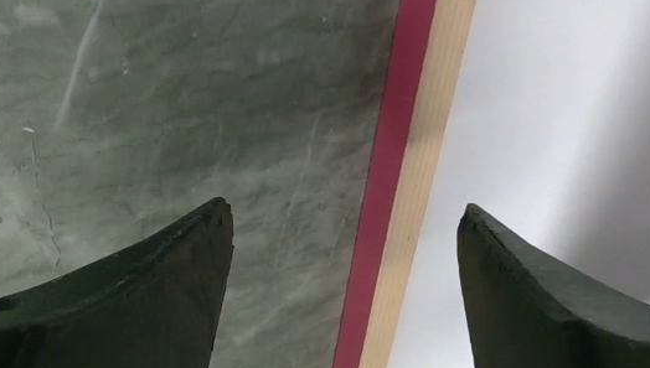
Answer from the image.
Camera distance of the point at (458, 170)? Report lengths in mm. Looks like 212 mm.
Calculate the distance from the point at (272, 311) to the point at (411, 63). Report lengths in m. Straight line: 0.112 m.
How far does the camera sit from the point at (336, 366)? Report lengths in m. Roughly 0.246 m from the viewpoint.
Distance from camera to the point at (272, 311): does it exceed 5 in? Yes.
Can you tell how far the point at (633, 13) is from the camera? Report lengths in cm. 20.6 cm.
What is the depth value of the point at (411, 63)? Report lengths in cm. Close to 16.8 cm.
